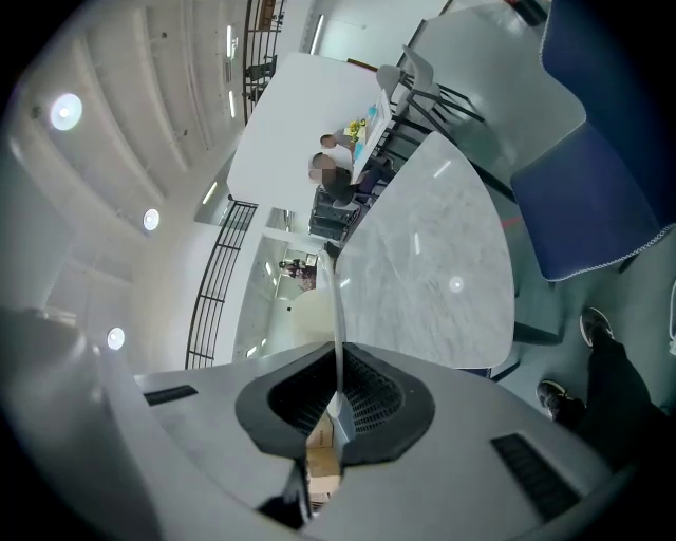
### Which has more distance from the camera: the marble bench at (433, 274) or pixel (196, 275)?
pixel (196, 275)

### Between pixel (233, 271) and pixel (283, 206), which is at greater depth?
pixel (283, 206)

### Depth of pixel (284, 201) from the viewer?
423 cm

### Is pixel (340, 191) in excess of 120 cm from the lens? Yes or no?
yes

